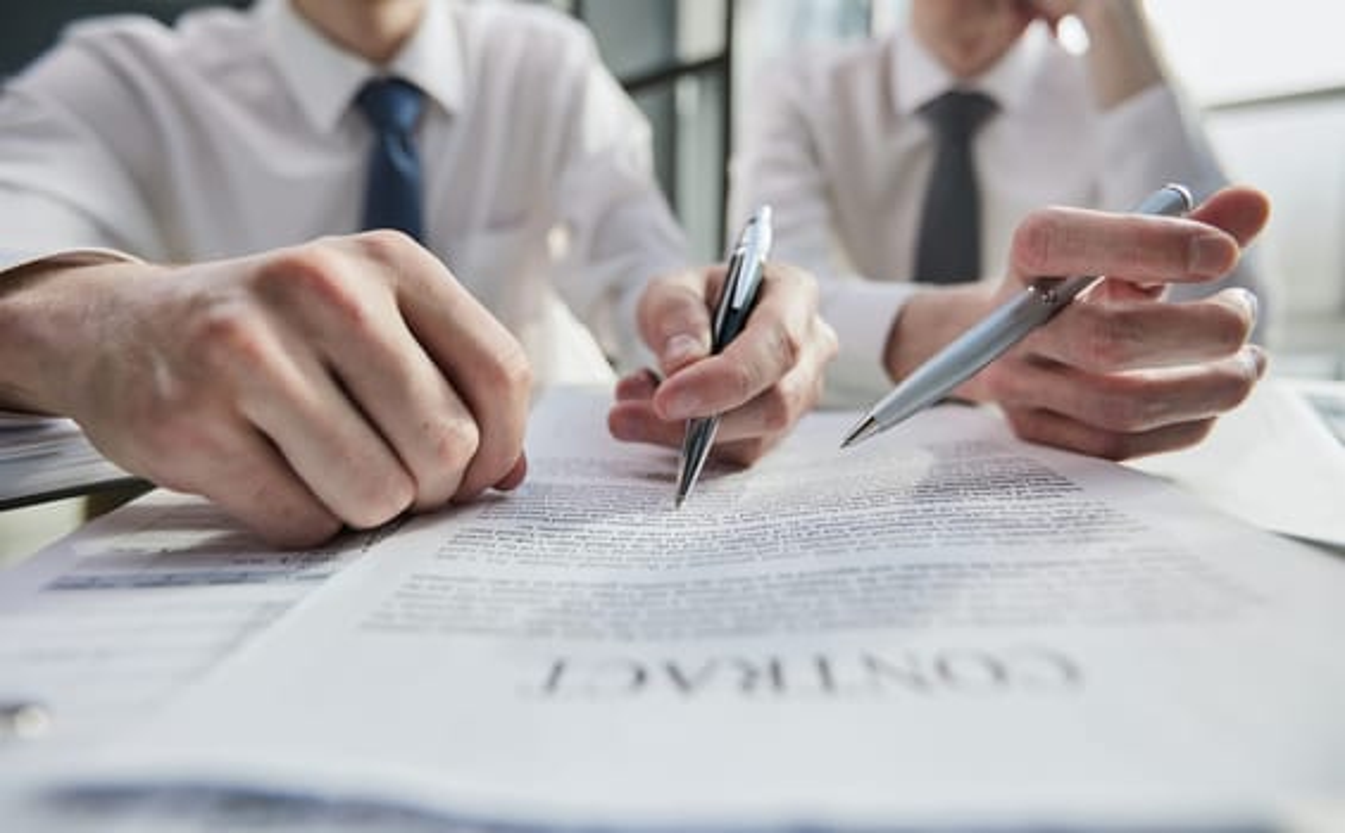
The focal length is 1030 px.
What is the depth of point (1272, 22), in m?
0.92
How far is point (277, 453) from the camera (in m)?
0.31
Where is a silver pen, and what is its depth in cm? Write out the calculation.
Location: (993, 334)
Opposite edges: (841, 446), (1189, 191)
Span in the image = √((1189 − 841)² + (446 − 191)²) = 431 px
True span ≈ 14.8 cm
Distance from the camera = focal length × true span ÷ span in the image = 1030 × 14.8 ÷ 431 = 35.4 cm
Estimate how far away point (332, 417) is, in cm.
30.0
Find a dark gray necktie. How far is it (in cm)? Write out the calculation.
Location: (953, 191)
Opposite edges: (946, 282), (960, 91)
Span in the image = √((960 − 946)² + (282 − 91)²) = 192 px
True span ≈ 14.0 cm
Distance from the camera = focal length × true span ÷ span in the image = 1030 × 14.0 ÷ 192 = 75.1 cm
